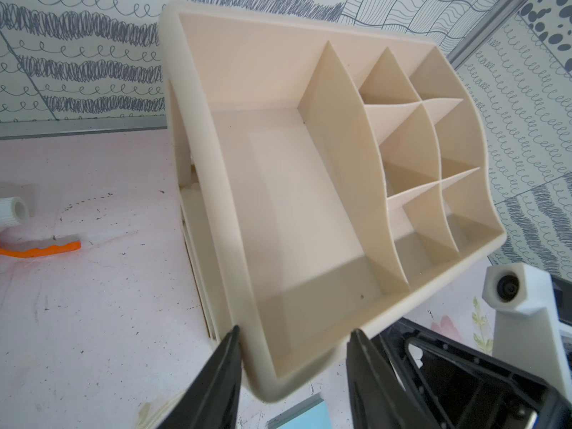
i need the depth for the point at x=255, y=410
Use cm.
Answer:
30.1 centimetres
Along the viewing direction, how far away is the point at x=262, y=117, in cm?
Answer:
17.6 centimetres
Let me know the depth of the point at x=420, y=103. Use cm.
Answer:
16.6 centimetres
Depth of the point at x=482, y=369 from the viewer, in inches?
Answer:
4.9 inches
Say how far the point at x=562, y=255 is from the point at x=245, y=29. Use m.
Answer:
0.736 metres
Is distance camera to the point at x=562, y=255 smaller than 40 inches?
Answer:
yes
